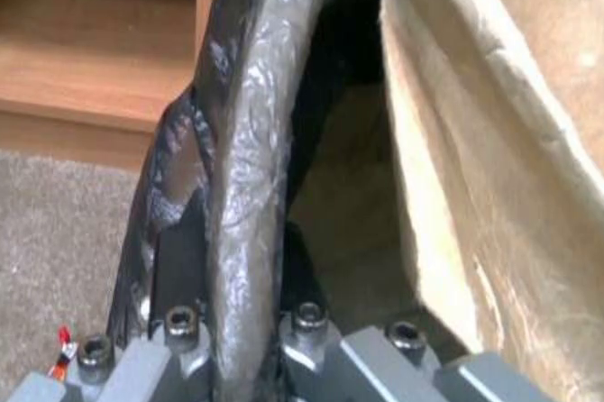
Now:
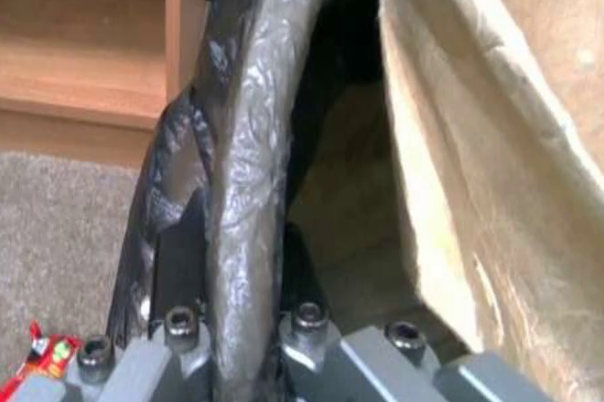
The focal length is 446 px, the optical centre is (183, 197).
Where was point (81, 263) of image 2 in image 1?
[107, 268]
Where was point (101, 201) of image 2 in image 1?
[126, 207]
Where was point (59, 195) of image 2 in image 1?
[85, 200]
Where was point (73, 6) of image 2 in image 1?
[98, 13]
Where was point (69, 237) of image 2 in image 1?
[95, 242]
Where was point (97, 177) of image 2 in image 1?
[122, 182]
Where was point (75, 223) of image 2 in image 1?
[100, 228]
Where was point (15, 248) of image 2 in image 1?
[42, 252]
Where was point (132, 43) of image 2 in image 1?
[157, 50]
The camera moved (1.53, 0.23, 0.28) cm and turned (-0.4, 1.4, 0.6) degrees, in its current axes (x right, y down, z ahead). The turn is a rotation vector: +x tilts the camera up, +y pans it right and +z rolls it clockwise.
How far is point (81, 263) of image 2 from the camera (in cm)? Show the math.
Match in image 1: (107, 268)
Lens distortion: small, but non-square pixels can throw off triangulation
Estimated depth: about 43.9 cm
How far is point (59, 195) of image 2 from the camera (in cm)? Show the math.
Match in image 1: (85, 200)
Lens distortion: small
With the camera's turn undone = (85, 200) rotated by (0.4, -1.4, -0.6) degrees = (74, 198)
Shift in x = 74 - 59 = 15 px
Pixels from centre = 74 - 183 = -109 px
Depth = (focal length * move right - pixels from centre * move ahead) / shift = (446 * 1.53 - (-109) * 0.28) / 15 = (682.38 - (-30.52)) / 15 = 712.9 / 15 = 47.5 cm
